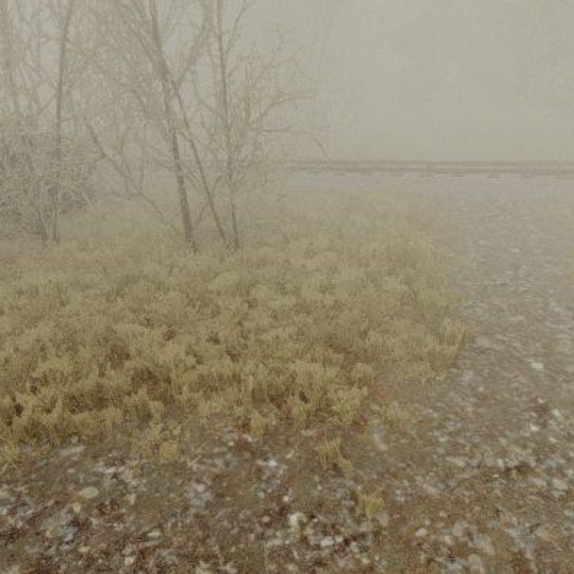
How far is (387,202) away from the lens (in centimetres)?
1413

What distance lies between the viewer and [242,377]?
6025 millimetres

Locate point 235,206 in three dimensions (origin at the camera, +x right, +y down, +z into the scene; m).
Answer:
(-1.08, -1.67, 9.47)

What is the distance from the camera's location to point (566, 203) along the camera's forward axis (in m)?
13.5

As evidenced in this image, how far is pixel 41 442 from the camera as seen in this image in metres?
5.66

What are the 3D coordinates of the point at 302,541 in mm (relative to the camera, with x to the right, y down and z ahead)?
(130, 2330, 4392)

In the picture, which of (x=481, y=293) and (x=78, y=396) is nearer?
(x=78, y=396)

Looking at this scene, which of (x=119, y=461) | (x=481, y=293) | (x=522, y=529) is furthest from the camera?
(x=481, y=293)

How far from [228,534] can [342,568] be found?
1.09m

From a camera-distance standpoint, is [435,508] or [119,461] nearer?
[435,508]

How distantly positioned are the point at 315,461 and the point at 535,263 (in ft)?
24.8

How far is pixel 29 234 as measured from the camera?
490 inches

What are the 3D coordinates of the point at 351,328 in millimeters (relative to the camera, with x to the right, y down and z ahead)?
(983, 627, 7259)

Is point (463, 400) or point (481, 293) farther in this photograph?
point (481, 293)

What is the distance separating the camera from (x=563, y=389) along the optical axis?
6304mm

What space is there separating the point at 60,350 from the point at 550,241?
11.1 metres

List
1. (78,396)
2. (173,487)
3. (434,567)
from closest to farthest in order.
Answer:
(434,567), (173,487), (78,396)

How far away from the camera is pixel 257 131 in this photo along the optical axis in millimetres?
8640

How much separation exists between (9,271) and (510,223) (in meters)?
12.7

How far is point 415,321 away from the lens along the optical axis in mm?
8122

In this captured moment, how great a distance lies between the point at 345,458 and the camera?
5.30m

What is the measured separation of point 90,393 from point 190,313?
7.34 feet

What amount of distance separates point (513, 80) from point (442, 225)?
2798 centimetres
